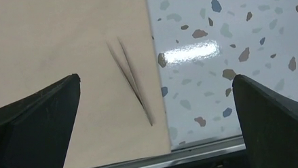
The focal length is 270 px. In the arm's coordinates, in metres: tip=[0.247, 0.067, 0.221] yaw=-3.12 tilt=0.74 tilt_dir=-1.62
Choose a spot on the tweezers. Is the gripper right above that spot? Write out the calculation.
Tweezers: pixel (131, 79)
Where the gripper would land: (147, 41)
Error right in the picture ≈ -0.022 m
Error up in the picture ≈ -0.053 m
Picture right, in the arm's axes = (cos(yaw), sin(yaw)) = (cos(-3.12), sin(-3.12)) = (-1.000, -0.022)
Picture up, in the arm's axes = (-sin(yaw), cos(yaw)) = (0.022, -1.000)
Move = error right × picture right + error up × picture up = -0.022 × (-1.000, -0.022) + (-0.053) × (0.022, -1.000) = (0.021, 0.053) m
New position = tip + move = (0.247, 0.067) + (0.021, 0.053) = (0.268, 0.120) m
Distance to move = √(0.021² + 0.053²) = 0.057 m
Lined up (within 0.02 m)? 0.057 ≥ 0.02, so no
